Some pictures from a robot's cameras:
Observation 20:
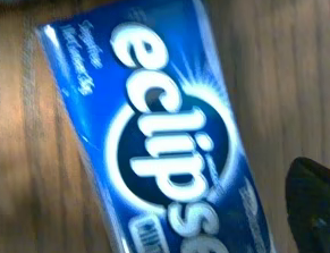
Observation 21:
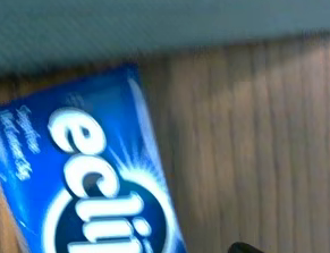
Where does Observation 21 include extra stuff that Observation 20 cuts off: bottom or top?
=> Top.
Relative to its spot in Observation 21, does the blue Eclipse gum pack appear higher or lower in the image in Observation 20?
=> Higher.
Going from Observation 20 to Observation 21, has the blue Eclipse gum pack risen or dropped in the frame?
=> Dropped.
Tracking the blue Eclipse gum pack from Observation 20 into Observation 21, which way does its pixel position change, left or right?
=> Left.
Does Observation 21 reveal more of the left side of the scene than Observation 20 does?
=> No.
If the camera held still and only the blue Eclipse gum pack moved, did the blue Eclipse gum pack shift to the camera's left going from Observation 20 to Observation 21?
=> Yes.
